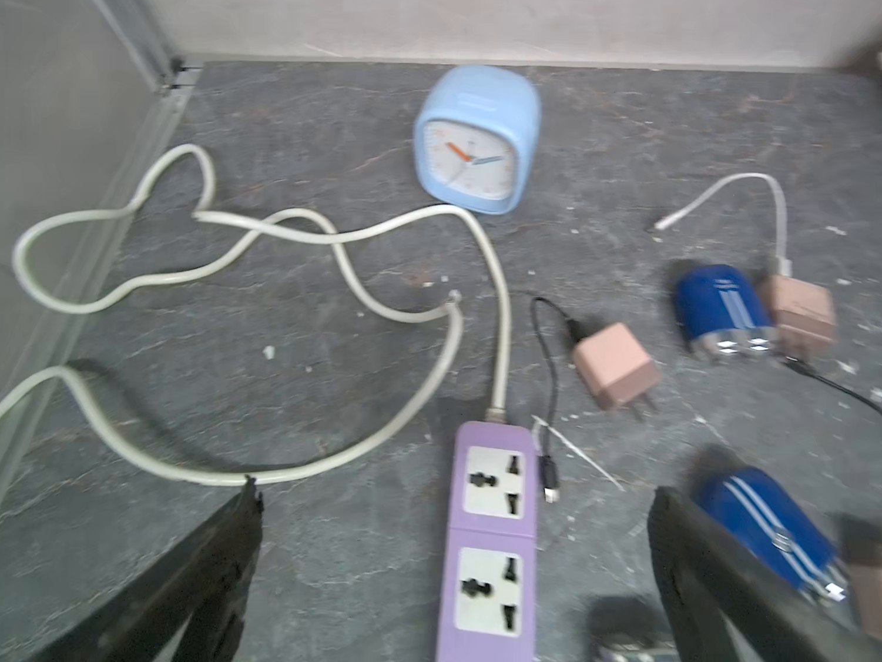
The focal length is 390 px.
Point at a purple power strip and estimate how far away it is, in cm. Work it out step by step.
Pixel: (493, 542)
Edges: (445, 541), (535, 543)
Size in pixels = sqrt((535 - 445)^2 + (543 - 541)^2) = 90 px
Real size ≈ 5.0 cm
Depth = focal length * real size / size in pixels = 390 * 5.0 / 90 = 21.7 cm
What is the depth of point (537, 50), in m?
0.461
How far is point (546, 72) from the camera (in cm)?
44.0
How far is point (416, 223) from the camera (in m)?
0.348
